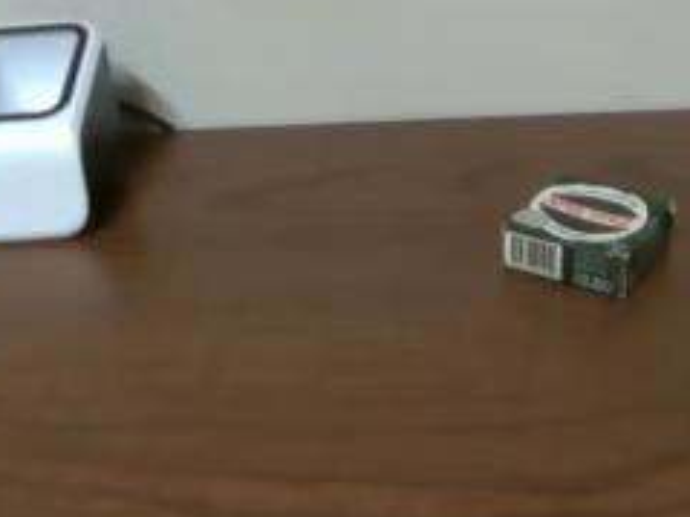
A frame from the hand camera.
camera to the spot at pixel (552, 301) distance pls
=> 43.1 cm.
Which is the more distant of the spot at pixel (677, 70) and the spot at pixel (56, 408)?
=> The spot at pixel (677, 70).
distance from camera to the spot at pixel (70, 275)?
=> 48.6 cm.
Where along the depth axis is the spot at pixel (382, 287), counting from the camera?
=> 45.3 cm.
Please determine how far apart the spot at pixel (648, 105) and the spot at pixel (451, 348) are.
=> 28.2 cm.
